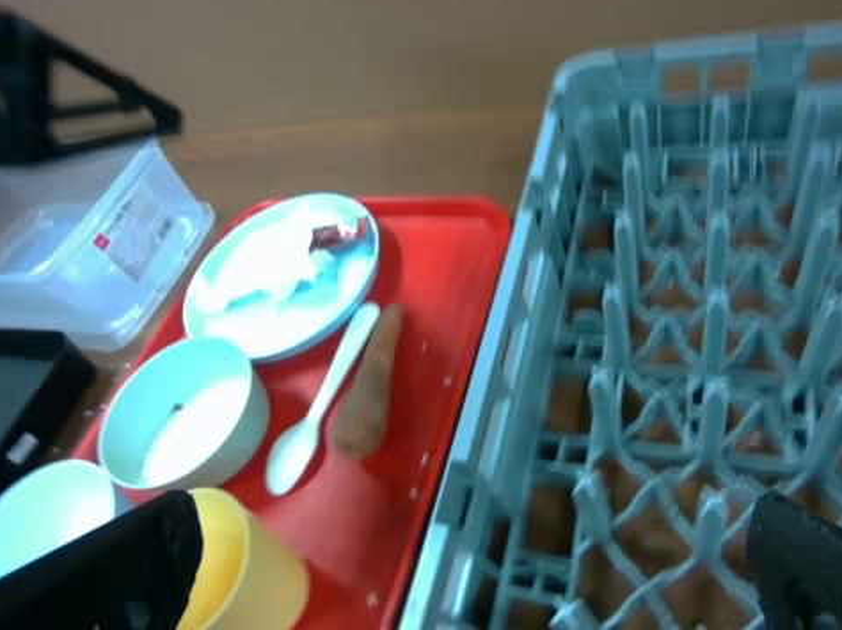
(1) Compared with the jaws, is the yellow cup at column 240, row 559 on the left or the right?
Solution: left
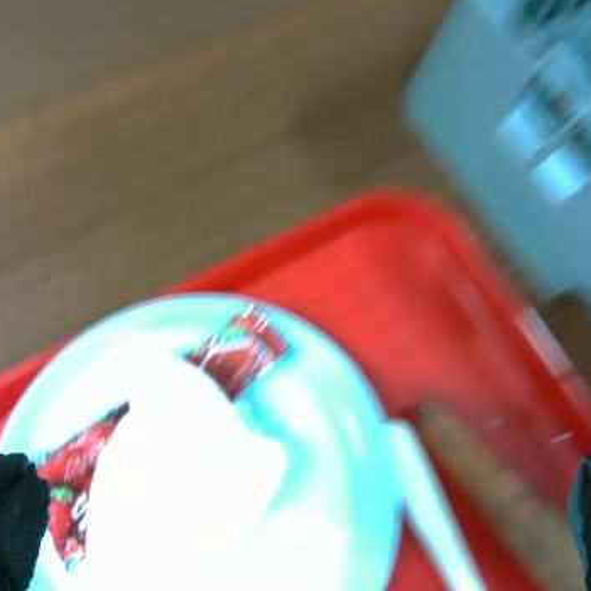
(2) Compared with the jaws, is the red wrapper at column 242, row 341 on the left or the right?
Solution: left
